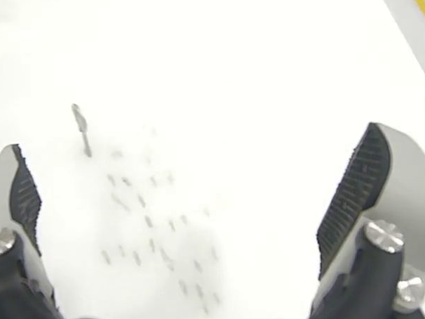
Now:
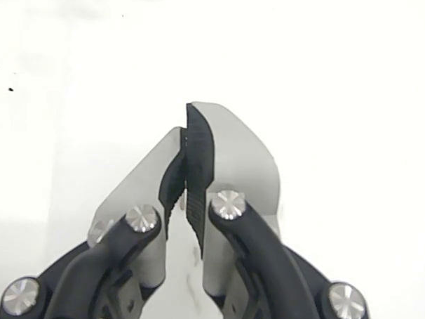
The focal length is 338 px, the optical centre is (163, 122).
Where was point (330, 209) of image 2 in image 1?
[223, 105]
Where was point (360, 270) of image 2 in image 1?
[255, 137]
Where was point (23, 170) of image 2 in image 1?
out of view
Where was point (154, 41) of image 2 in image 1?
[62, 24]
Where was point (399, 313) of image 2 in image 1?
[289, 157]
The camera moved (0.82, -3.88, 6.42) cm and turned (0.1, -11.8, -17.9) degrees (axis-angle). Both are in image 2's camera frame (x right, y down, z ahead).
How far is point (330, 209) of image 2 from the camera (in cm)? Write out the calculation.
In image 1: (223, 105)
Lens distortion: small
Without the rotation = (223, 105) rotated by (-0.1, 11.8, 17.9) degrees = (300, 136)
Parallax in y = 136 − 209 = -73 px
Pixels from centre = 136 − 122 = 14 px
Depth = (focal length × move down − pixels from centre × move ahead) ÷ parallax = (338 × (-3.88) − 14 × 6.42) ÷ (-73) = (-1311.44 − 89.88) ÷ (-73) = -1401.32 ÷ (-73) = 19.2 cm
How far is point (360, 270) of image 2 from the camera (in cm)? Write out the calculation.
In image 1: (255, 137)
Lens distortion: too large to triangulate
Estimated depth ≈ 17.7 cm
